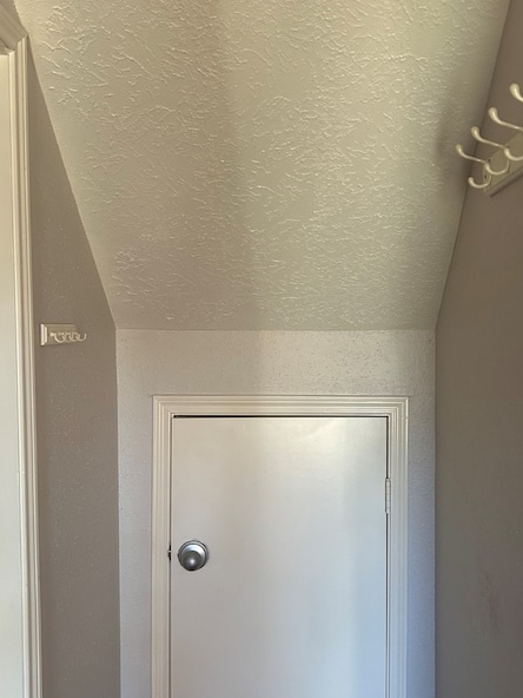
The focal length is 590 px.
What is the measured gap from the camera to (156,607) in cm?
165

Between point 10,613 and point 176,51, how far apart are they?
1.02m

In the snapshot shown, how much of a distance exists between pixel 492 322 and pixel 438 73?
0.48m

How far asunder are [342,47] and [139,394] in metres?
1.01

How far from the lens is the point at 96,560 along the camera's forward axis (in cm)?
146

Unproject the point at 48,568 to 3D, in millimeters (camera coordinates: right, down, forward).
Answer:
(-412, 428, 1172)

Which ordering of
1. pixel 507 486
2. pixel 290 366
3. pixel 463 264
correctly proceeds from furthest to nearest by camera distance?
pixel 290 366 > pixel 463 264 > pixel 507 486

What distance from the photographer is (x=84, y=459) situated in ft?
4.55

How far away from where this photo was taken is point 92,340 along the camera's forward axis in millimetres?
1430

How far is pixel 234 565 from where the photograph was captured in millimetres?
1631

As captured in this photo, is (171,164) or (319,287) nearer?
(171,164)

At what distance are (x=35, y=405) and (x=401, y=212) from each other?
85 cm

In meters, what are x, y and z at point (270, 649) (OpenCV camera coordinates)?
(0.03, 0.83, 1.63)

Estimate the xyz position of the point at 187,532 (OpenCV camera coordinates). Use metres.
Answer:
(-0.20, 0.51, 1.64)

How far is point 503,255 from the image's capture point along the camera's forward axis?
1055mm

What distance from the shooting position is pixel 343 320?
157 centimetres

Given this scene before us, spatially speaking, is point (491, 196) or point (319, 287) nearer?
point (491, 196)

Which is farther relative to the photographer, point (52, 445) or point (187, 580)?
point (187, 580)

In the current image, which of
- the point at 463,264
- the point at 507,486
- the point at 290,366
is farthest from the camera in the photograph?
the point at 290,366

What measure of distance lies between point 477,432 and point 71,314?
91 centimetres

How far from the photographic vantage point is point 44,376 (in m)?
1.14

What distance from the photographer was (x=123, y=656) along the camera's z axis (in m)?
1.66

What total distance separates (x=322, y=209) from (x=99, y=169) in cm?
48
